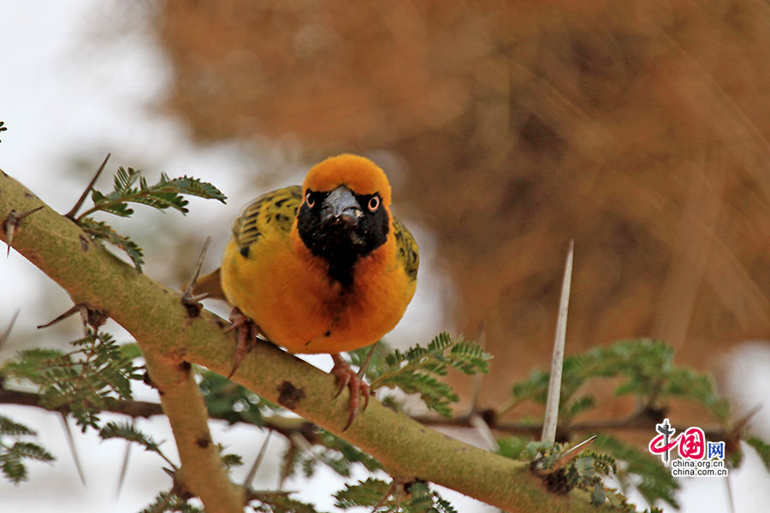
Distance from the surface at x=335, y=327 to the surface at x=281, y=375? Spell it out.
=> Two inches.
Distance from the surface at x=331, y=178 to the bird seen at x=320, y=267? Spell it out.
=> One inch.
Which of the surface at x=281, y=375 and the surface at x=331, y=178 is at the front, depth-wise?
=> The surface at x=281, y=375.
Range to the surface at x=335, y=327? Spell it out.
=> Thirteen inches.
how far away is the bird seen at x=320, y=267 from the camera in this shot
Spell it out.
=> Thirteen inches.
